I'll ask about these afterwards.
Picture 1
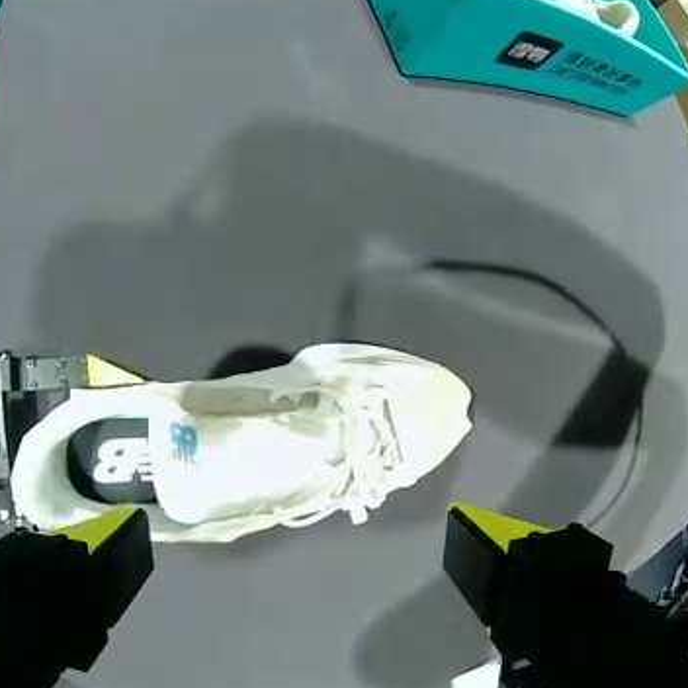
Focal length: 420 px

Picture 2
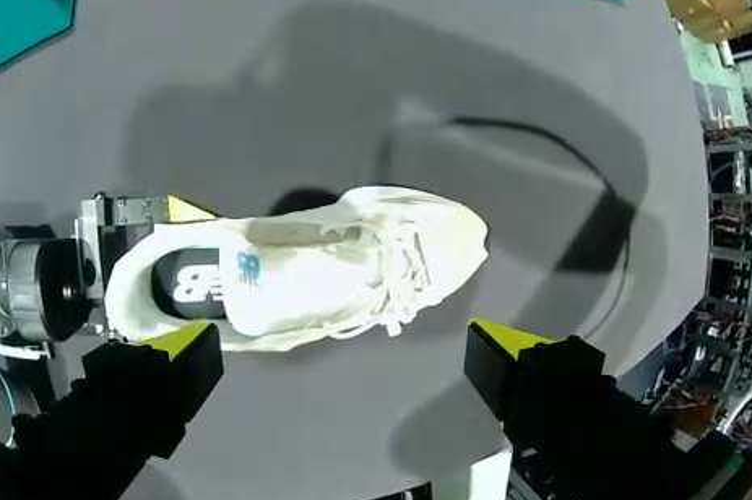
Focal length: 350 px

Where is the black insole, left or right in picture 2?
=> left
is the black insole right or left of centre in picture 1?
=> left
